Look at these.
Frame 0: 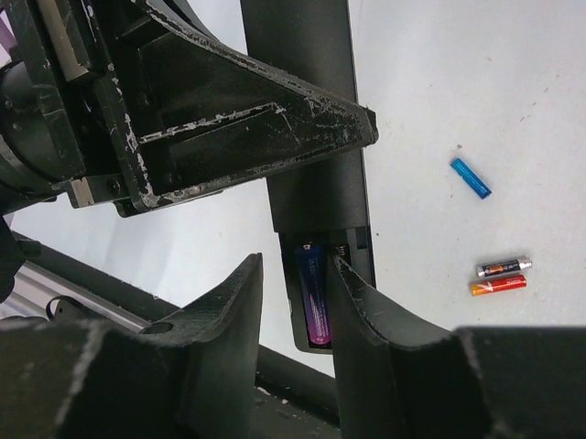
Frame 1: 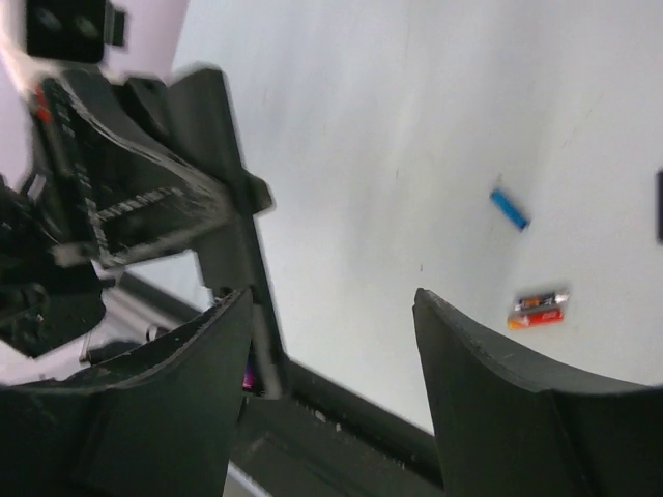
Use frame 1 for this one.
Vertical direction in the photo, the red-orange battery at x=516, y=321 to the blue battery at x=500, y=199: up.
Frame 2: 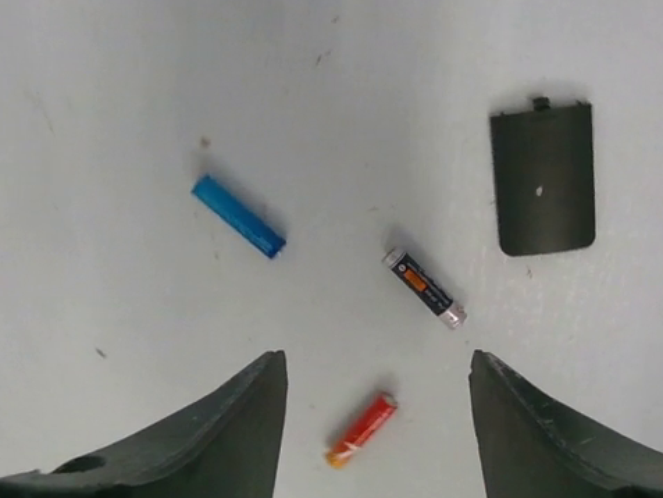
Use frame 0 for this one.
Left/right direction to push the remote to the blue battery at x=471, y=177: right.
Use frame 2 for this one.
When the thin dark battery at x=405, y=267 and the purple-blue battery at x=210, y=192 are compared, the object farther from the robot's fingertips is the purple-blue battery.
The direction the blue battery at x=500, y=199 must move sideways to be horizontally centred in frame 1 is left.
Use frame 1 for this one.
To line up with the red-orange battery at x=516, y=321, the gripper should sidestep right.
